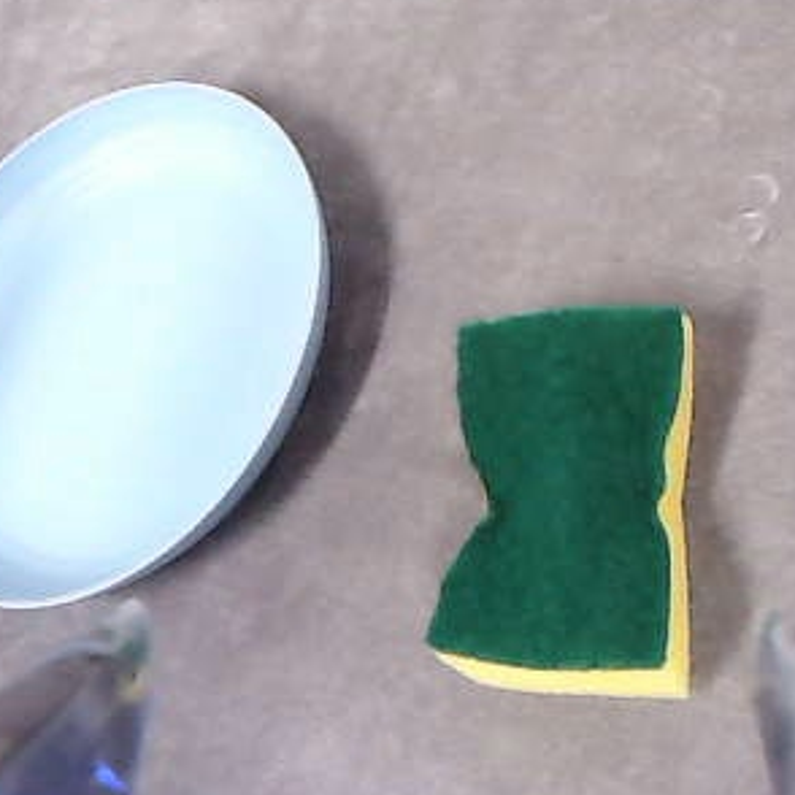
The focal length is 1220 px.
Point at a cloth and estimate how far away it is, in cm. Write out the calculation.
Position in the image: (566, 498)
Edge pixels: (559, 692), (563, 308)
Size in the image = √((563 − 559)² + (692 − 308)²) = 384 px
Real size ≈ 10.3 cm
Depth = focal length × real size ÷ size in the image = 1220 × 10.3 ÷ 384 = 32.7 cm
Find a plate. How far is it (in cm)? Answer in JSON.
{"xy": [101, 342], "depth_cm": 45.9}
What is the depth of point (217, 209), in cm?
45.2
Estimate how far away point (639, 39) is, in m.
0.403
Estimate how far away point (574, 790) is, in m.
0.330
